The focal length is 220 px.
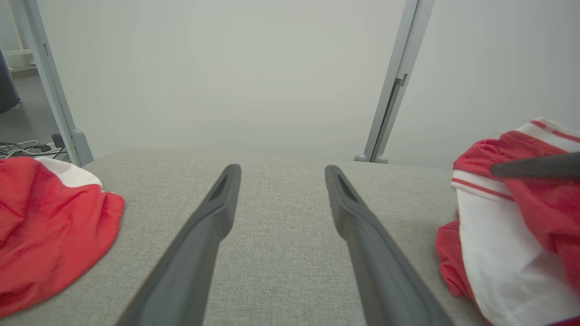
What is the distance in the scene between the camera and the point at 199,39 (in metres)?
0.59

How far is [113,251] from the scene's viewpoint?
216 millimetres

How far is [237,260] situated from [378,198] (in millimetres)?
211

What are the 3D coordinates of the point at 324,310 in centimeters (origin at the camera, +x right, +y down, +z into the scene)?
(2.9, 12.9, 18.2)

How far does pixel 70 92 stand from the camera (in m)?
0.67

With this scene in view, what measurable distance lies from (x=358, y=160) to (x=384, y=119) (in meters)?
0.16

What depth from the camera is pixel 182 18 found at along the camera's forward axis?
1.865 ft

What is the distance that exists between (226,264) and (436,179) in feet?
1.25

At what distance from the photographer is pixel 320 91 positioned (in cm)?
65.0

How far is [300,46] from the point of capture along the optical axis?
0.59 m

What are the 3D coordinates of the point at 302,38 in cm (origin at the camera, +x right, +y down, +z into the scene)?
(3.5, -31.5, 58.5)

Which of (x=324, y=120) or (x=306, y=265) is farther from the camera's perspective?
(x=324, y=120)

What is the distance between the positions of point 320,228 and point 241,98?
0.52m

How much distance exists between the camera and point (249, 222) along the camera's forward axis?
26.0cm

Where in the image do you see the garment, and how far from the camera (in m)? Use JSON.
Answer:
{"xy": [498, 235], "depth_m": 0.174}

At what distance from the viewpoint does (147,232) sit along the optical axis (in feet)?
0.78

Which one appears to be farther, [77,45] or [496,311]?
[77,45]

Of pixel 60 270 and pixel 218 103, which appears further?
pixel 218 103
